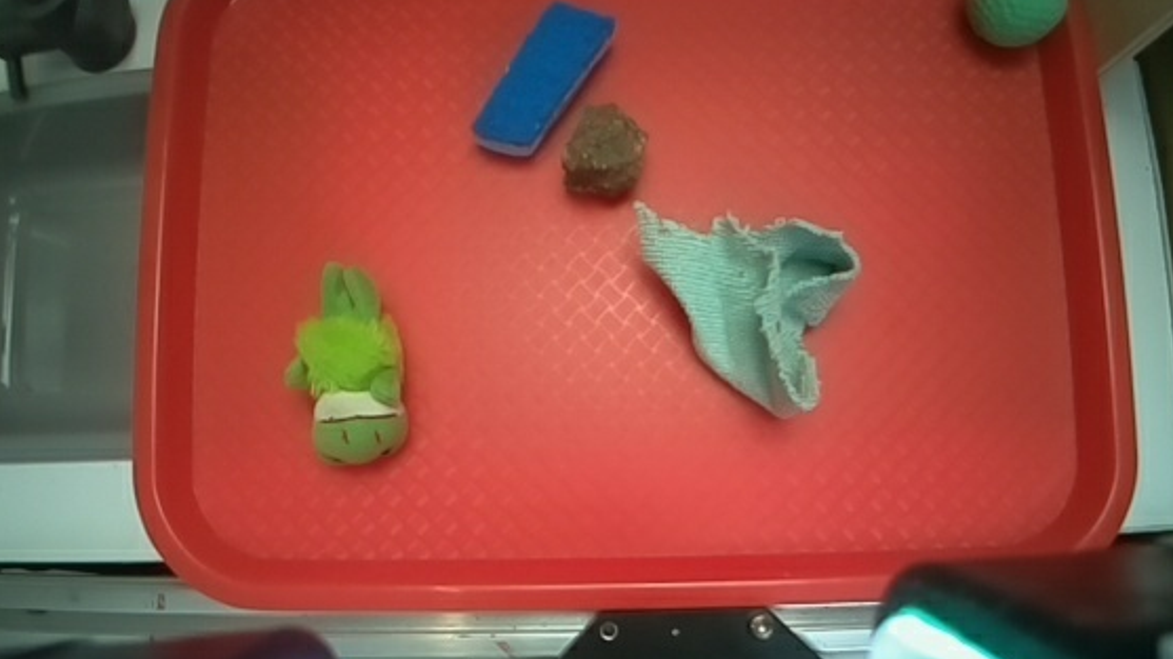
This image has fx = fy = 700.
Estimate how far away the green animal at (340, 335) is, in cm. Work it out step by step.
Physical size ≈ 7.6 cm
Edge pixels: (334, 263), (352, 464)
Size in pixels = √((352 − 334)² + (464 − 263)²) = 202 px
Depth = focal length × physical size ÷ size in pixels = 700 × 7.6 ÷ 202 = 26.3 cm
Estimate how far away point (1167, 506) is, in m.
0.29
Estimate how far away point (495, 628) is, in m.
0.27
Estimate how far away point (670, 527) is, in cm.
27.9
